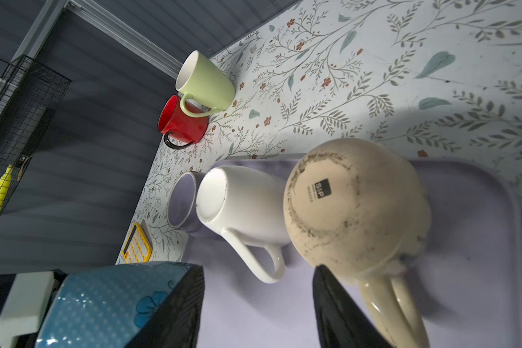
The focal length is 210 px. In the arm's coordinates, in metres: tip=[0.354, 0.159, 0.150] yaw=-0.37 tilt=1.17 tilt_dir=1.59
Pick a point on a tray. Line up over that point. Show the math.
Tray: pixel (466, 280)
Going straight down, the gripper lands at: (363, 283)
Gap right in the picture ≈ 0.068 m
Gap up in the picture ≈ -0.001 m
Picture right, in the arm's axes = (cos(yaw), sin(yaw)) = (cos(-0.37), sin(-0.37)) = (0.932, -0.362)
Picture up, in the arm's axes = (-sin(yaw), cos(yaw)) = (0.362, 0.932)
Move = gap right * picture right + gap up * picture up = 0.068 * (0.932, -0.362) + (-0.001) * (0.362, 0.932) = (0.063, -0.026) m
Target = tip + move = (0.354, 0.159) + (0.063, -0.026) = (0.417, 0.133) m
Length of the move = sqrt(0.063^2 + (-0.026)^2) = 0.068 m
Already lined up (within 0.02 m)? 0.068 >= 0.02, so no
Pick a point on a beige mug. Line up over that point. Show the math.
Beige mug: pixel (358, 214)
Going straight down, the gripper lands at: (363, 283)
Gap right in the picture ≈ 0.035 m (measured parallel to the ground, though from here the point appears left of the landing spot)
Gap up in the picture ≈ 0.030 m
Picture right, in the arm's axes = (cos(yaw), sin(yaw)) = (cos(-0.37), sin(-0.37)) = (0.932, -0.362)
Picture up, in the arm's axes = (-sin(yaw), cos(yaw)) = (0.362, 0.932)
Move = gap right * picture right + gap up * picture up = 0.035 * (0.932, -0.362) + 0.030 * (0.362, 0.932) = (0.043, 0.015) m
Target = tip + move = (0.354, 0.159) + (0.043, 0.015) = (0.397, 0.174) m
Length of the move = sqrt(0.043^2 + 0.015^2) = 0.046 m
Already lined up (within 0.02 m)? 0.046 >= 0.02, so no
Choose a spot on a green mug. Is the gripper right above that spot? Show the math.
Green mug: pixel (204, 84)
Going straight down, the gripper lands at: (363, 283)
Gap right in the picture ≈ -0.188 m
Gap up in the picture ≈ 0.318 m
Picture right, in the arm's axes = (cos(yaw), sin(yaw)) = (cos(-0.37), sin(-0.37)) = (0.932, -0.362)
Picture up, in the arm's axes = (-sin(yaw), cos(yaw)) = (0.362, 0.932)
Move = gap right * picture right + gap up * picture up = -0.188 * (0.932, -0.362) + 0.318 * (0.362, 0.932) = (-0.060, 0.364) m
Target = tip + move = (0.354, 0.159) + (-0.060, 0.364) = (0.294, 0.523) m
Length of the move = sqrt((-0.060)^2 + 0.364^2) = 0.369 m
Lined up (within 0.02 m)? 0.369 >= 0.02, so no
